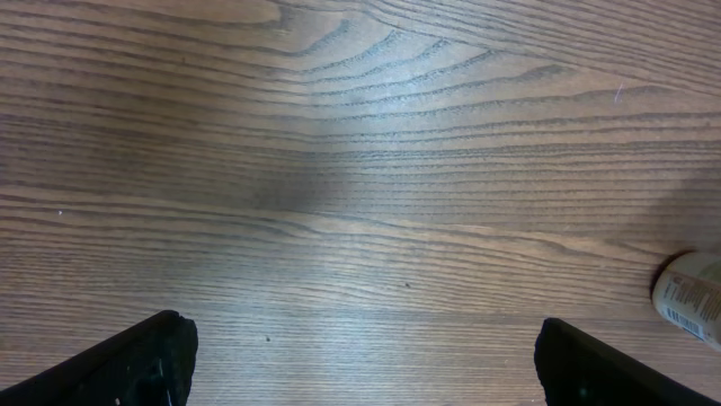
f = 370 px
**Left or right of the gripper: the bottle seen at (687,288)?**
Right

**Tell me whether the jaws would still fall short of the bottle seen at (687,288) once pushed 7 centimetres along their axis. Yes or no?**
Yes

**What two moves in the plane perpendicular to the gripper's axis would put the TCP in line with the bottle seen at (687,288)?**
Right: 26.0 centimetres and down: 11.6 centimetres

